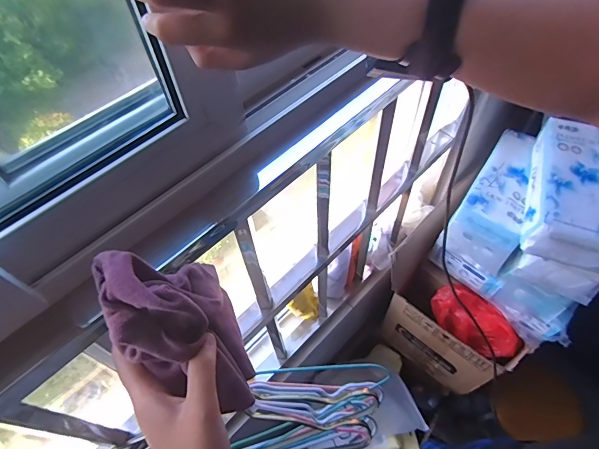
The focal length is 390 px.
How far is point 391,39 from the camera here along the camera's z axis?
26.2cm

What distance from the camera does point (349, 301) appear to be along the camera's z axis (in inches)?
37.33

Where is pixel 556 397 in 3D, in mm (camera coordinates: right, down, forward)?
(749, 503, 1126)

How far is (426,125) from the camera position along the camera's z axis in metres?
0.676

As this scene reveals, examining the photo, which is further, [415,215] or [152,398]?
[415,215]

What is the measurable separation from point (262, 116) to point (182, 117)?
0.085 meters

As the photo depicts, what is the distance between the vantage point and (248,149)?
0.401 m

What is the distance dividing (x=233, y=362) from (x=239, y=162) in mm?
207

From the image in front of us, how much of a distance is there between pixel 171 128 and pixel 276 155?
122 millimetres

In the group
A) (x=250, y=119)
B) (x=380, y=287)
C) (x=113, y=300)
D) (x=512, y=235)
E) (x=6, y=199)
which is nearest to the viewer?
(x=113, y=300)

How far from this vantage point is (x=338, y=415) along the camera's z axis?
1.793 ft

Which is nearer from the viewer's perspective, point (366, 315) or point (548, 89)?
point (548, 89)

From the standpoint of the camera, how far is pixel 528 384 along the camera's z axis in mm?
1142

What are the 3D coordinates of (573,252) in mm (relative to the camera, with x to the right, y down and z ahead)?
(436, 44, 614)

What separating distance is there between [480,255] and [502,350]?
255 mm

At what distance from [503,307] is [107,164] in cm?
80.4

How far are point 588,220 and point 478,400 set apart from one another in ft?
1.872

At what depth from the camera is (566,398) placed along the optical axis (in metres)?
1.131

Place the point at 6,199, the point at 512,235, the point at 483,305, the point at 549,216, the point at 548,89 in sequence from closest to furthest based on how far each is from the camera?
the point at 548,89 < the point at 6,199 < the point at 549,216 < the point at 512,235 < the point at 483,305

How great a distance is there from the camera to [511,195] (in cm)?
73.2

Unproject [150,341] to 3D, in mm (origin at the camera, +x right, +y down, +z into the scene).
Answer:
(-92, 72, 237)

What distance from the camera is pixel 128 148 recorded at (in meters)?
0.334

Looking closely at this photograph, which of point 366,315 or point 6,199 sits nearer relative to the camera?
point 6,199
